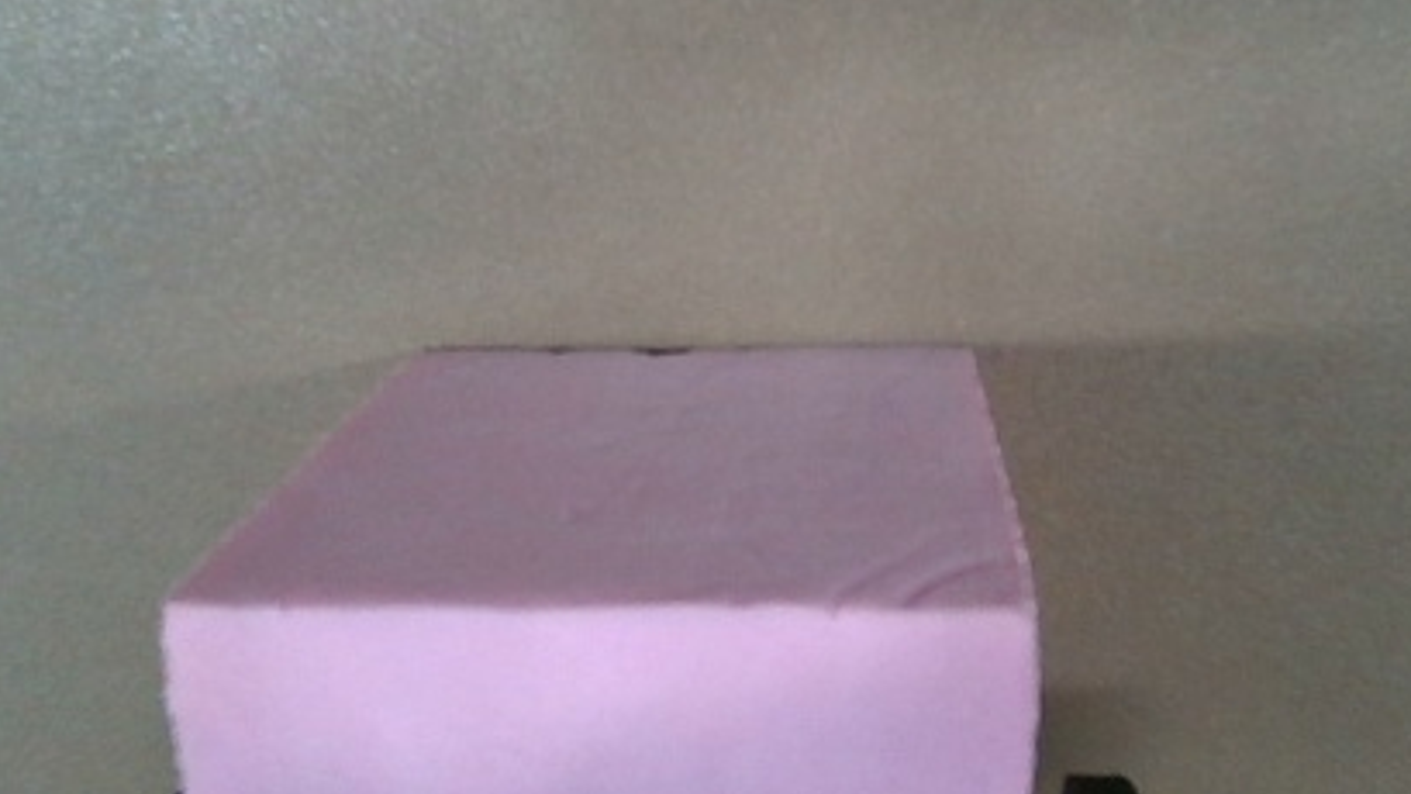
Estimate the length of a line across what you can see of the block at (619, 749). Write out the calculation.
True span ≈ 6.2 cm
Edge pixels: (177, 749), (1033, 749)
Span in pixels = 1033 - 177 = 856 px
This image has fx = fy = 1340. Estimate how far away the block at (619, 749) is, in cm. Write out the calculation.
Depth = focal length * true span / span in pixels = 1340 * 6.2 / 856 = 9.7 cm
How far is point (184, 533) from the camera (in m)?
0.158
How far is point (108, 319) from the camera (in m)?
0.150
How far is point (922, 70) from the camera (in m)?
0.137
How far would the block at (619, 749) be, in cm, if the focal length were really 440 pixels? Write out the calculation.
Depth = focal length * true span / span in pixels = 440 * 6.2 / 856 = 3.2 cm
